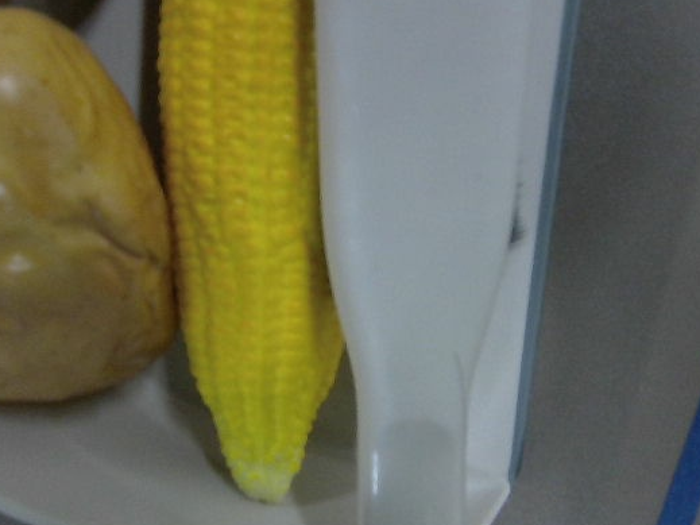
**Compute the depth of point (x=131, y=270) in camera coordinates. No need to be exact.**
13 cm

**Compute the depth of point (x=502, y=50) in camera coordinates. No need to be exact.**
12 cm

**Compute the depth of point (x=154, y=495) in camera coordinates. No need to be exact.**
15 cm

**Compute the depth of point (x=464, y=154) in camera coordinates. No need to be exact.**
12 cm

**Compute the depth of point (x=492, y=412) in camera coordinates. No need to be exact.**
18 cm

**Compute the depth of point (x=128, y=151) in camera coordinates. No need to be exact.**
13 cm

